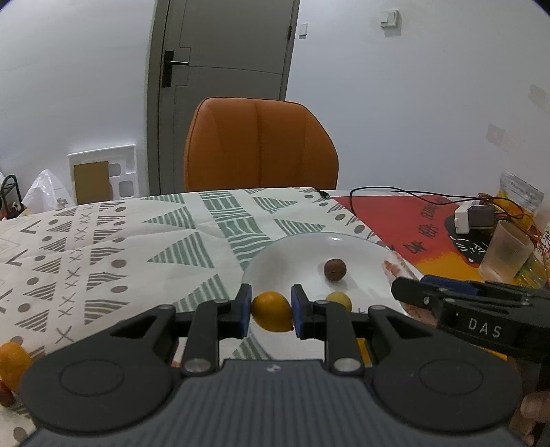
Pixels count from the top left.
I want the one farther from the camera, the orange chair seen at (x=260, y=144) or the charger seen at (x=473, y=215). orange chair
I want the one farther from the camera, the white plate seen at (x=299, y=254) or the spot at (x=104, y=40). spot at (x=104, y=40)
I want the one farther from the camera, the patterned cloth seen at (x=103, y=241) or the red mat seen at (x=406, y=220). red mat
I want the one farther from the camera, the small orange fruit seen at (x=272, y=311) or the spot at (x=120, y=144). spot at (x=120, y=144)
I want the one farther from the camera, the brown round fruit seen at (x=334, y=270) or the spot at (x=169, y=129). spot at (x=169, y=129)
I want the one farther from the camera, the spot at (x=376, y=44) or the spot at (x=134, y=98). spot at (x=134, y=98)
